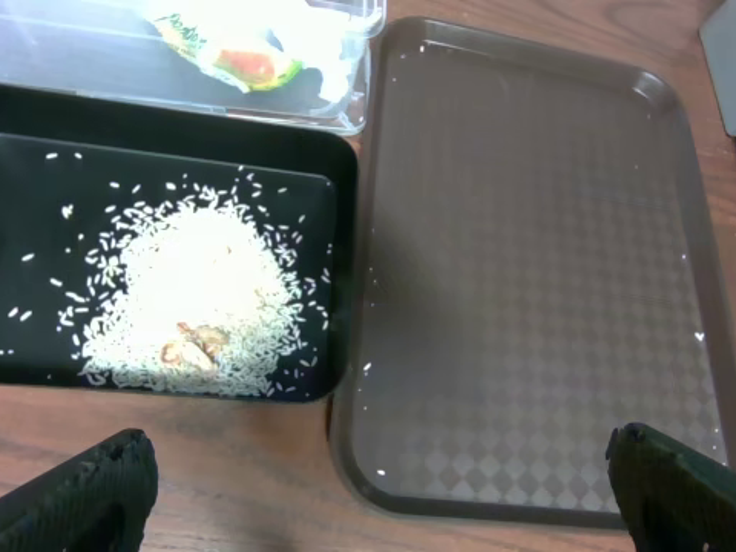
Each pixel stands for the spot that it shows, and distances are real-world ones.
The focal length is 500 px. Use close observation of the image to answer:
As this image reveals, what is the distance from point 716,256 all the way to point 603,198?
104mm

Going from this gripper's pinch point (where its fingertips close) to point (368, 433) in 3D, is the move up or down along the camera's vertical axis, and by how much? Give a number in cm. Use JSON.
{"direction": "down", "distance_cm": 6.5}

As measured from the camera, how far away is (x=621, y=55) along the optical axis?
49.5cm

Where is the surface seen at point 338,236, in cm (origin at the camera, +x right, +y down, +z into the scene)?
(-2.1, -2.8, 35.8)

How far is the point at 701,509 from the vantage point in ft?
0.228

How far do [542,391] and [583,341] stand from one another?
5.4 centimetres

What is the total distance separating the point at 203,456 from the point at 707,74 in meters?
0.593

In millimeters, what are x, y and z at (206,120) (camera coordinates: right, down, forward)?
(-110, -106, 341)

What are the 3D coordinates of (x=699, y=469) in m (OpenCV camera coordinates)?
(0.049, 0.028, 0.071)

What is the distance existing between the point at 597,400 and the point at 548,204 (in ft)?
0.521

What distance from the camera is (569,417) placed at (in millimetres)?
340

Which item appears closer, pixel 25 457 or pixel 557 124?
pixel 25 457

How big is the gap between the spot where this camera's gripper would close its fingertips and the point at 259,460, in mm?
229

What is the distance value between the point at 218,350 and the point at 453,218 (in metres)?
0.197

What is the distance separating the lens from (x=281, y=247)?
351mm

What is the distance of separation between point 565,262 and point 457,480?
18.6 cm

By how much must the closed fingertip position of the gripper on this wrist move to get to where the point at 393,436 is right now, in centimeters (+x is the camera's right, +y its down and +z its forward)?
(1.5, 6.8, 22.0)

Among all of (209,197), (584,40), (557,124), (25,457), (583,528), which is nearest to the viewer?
(25,457)

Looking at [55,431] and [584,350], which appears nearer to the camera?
[55,431]

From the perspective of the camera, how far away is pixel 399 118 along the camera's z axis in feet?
1.351

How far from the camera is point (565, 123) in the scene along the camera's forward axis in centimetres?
44.2

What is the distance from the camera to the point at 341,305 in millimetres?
323

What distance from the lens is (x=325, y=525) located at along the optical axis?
0.962 feet

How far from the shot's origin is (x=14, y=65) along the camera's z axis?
1.192 feet

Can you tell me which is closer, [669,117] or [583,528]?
[583,528]

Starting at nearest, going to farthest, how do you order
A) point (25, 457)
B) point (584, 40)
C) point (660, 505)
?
point (660, 505), point (25, 457), point (584, 40)

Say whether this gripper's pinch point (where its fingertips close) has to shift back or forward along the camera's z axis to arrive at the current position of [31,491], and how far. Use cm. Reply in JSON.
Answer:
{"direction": "back", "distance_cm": 2.7}
